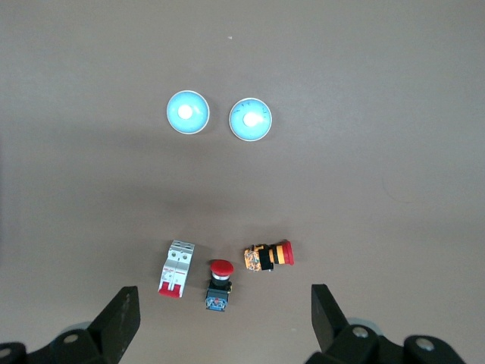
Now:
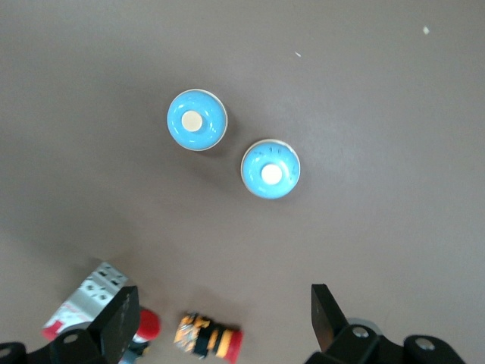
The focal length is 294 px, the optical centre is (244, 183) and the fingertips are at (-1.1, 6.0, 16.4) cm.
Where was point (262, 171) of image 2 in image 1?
[244, 121]
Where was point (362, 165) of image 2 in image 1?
[309, 86]
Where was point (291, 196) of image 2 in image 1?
[272, 130]
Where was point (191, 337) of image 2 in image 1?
[256, 258]
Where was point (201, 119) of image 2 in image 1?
[190, 109]
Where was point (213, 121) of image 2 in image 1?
[198, 107]
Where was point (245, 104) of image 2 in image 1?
[213, 86]
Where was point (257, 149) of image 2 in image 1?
[234, 109]
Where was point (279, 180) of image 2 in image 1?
[259, 123]
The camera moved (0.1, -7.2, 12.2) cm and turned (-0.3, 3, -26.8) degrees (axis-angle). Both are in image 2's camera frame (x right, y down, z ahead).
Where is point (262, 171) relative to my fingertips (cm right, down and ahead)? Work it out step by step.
Match in image 1: (244, 121)
Lens distortion: small
With the camera's turn undone = (244, 121) rotated by (0.3, -3, 26.8) degrees = (257, 123)
Disparity in y = 123 − 171 = -48 px
Pixels from centre = 123 − 183 = -60 px
Depth = (focal length × move down − pixels from centre × move ahead) / disparity = (294 × (-7.2) − (-60) × 12.2) / (-48) = (-2116.8 − (-732)) / (-48) = -1384.8 / (-48) = 28.8 cm
Right of the camera = (x − centre x) × depth / focal length = (262 − 244) × 28.8 / 294 = 1.8 cm
Down from the camera = (y − centre y) × depth / focal length = (171 − 183) × 28.8 / 294 = -1.2 cm
From the fingertips = (right, down, depth) − fingertips = (1.8, -1.2, 28.8) − (-1.1, 6.0, 16.4) = (2.9, -7.2, 12.4) cm
Would the fingertips close on that exact spot? no
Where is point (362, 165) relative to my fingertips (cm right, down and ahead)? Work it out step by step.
Match in image 1: (309, 86)
Lens distortion: small
With the camera's turn undone = (309, 86) rotated by (0.3, -3, 26.8) degrees = (330, 121)
Disparity in y = 121 − 165 = -44 px
Pixels from centre = 121 − 183 = -62 px
Depth = (focal length × move down − pixels from centre × move ahead) / disparity = (294 × (-7.2) − (-62) × 12.2) / (-44) = (-2116.8 − (-756.4)) / (-44) = -1360.4 / (-44) = 30.9 cm
Right of the camera = (x − centre x) × depth / focal length = (362 − 244) × 30.9 / 294 = 12.4 cm
Down from the camera = (y − centre y) × depth / focal length = (165 − 183) × 30.9 / 294 = -1.9 cm
From the fingertips = (right, down, depth) − fingertips = (12.4, -1.9, 30.9) − (-1.1, 6.0, 16.4) = (13.5, -7.9, 14.5) cm
Would the fingertips close on that exact spot? no
